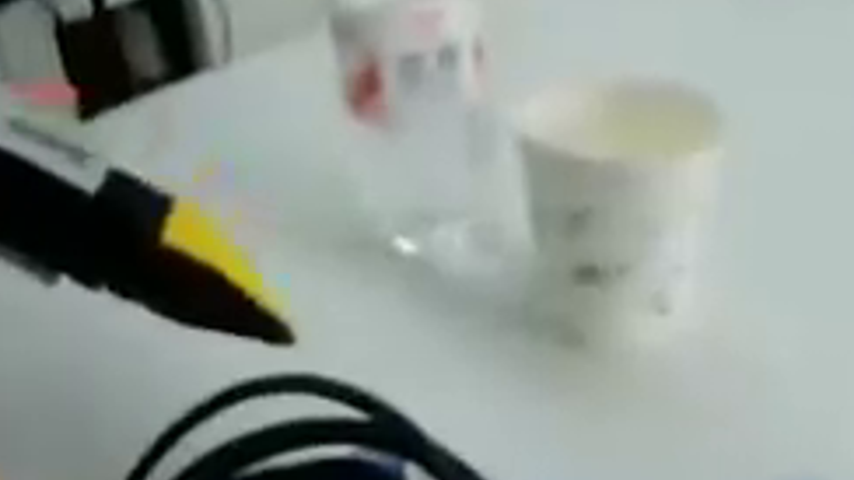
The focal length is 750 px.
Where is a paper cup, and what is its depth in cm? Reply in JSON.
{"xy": [614, 250], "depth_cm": 23.1}
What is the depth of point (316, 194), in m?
0.376
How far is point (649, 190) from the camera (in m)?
0.213
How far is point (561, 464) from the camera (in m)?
0.223
